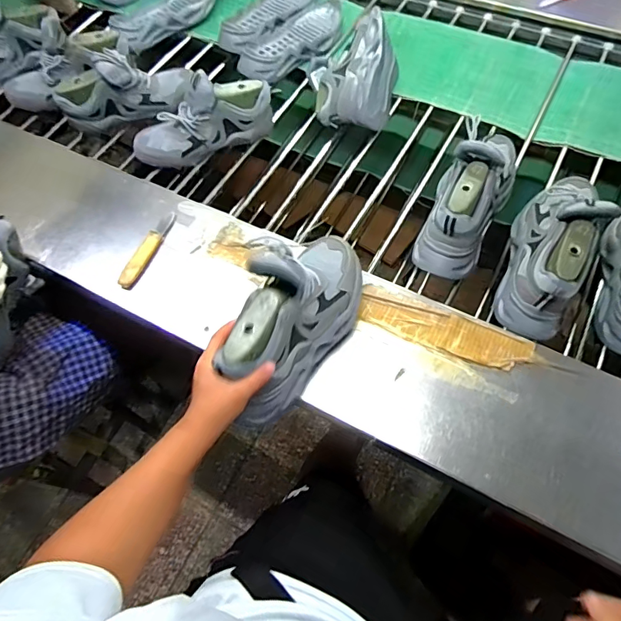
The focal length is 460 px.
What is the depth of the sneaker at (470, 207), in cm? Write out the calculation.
Opposite edges: (499, 134), (433, 275)
True size parallel to the image plane: about 25.8 cm
Size in pixels = sqrt((499 - 433)^2 + (275 - 134)^2) = 156 px
Depth = focal length * true size / size in pixels = 460 * 25.8 / 156 = 76.1 cm
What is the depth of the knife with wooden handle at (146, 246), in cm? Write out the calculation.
Opposite edges: (172, 212), (121, 288)
True size parallel to the image plane: about 15.7 cm
Size in pixels = sqrt((172 - 121)^2 + (288 - 212)^2) = 92 px
Depth = focal length * true size / size in pixels = 460 * 15.7 / 92 = 78.5 cm
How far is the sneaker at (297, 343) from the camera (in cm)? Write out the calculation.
Opposite edges: (323, 236), (257, 428)
True size parallel to the image plane: about 26.9 cm
Size in pixels = sqrt((323 - 257)^2 + (428 - 236)^2) = 203 px
Depth = focal length * true size / size in pixels = 460 * 26.9 / 203 = 61.0 cm
